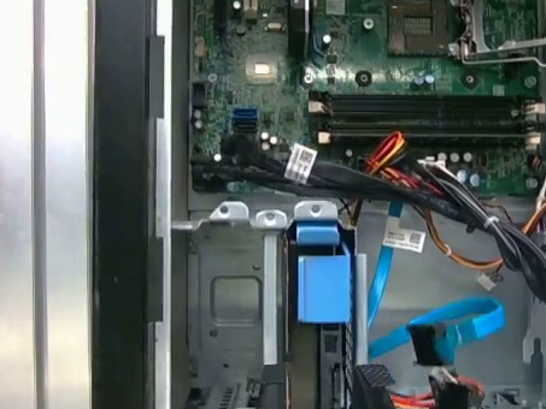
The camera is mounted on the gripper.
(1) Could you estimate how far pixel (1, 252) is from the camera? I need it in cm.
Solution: around 35.4 centimeters
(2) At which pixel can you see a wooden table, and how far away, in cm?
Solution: not in this picture
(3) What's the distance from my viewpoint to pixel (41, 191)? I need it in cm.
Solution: around 35.4 centimeters
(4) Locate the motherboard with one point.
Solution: (269, 65)
